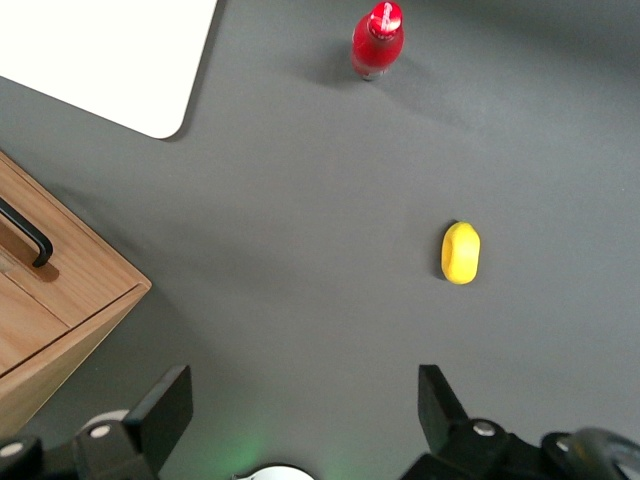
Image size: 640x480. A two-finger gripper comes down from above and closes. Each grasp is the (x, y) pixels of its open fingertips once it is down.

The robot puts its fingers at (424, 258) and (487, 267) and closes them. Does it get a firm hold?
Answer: Yes

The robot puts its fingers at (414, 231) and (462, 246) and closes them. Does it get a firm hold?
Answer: No

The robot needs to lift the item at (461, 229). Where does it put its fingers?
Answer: [[425, 251], [488, 251]]

